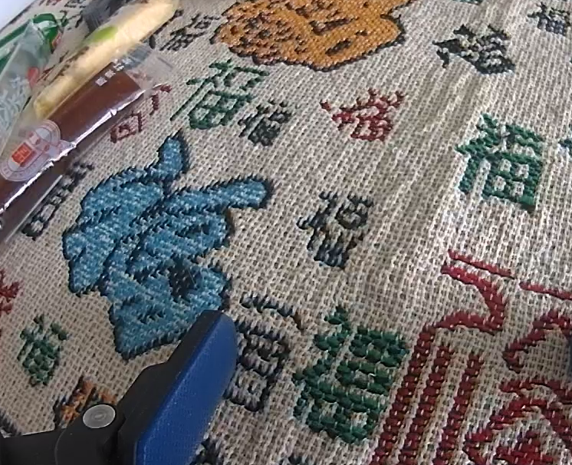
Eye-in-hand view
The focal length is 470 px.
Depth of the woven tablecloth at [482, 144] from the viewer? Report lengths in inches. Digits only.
5.7
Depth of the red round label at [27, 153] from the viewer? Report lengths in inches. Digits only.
6.5
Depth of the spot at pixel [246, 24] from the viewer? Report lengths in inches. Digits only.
8.4
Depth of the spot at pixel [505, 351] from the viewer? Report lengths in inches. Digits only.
4.3
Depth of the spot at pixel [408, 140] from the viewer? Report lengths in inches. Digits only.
6.0
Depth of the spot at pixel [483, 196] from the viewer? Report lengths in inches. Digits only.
5.3
